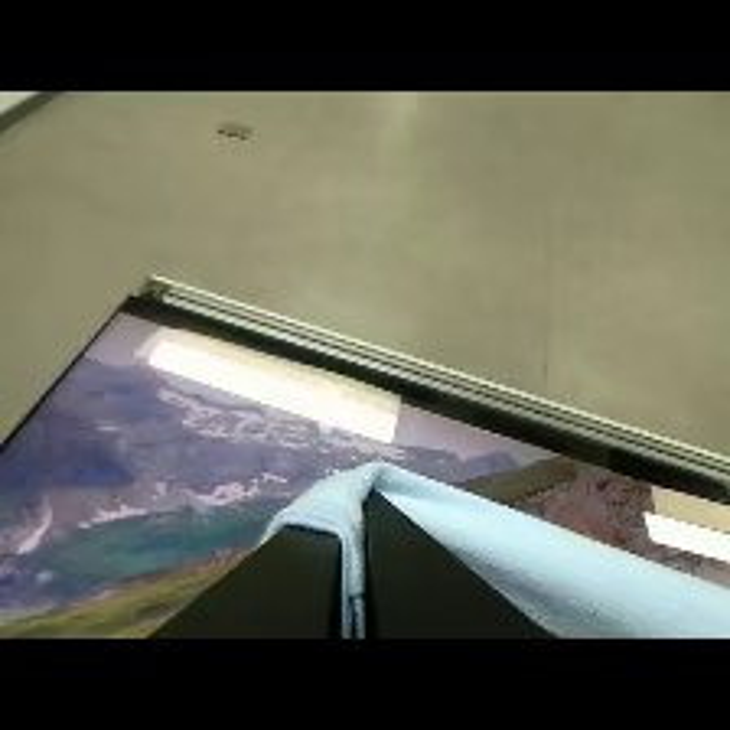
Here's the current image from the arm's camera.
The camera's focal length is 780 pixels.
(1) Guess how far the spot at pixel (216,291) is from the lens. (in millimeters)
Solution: 957 mm
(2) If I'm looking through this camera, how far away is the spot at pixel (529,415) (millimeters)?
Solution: 934 mm
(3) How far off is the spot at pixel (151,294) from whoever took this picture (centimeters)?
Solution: 94.9 cm
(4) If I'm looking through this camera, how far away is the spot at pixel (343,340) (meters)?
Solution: 0.948 m
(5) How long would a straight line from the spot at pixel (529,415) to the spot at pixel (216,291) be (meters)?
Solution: 0.406 m
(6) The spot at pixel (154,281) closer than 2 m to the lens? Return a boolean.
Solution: true
